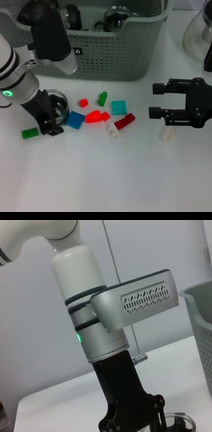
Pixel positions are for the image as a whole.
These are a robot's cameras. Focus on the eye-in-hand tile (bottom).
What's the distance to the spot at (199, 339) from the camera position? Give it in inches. 18.3 in
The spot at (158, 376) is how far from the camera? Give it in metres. 0.661 m
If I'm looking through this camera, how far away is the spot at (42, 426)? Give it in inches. 23.9 in
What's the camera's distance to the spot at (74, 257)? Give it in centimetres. 38.8 cm
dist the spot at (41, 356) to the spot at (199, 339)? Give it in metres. 0.481 m
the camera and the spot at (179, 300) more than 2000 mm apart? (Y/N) N
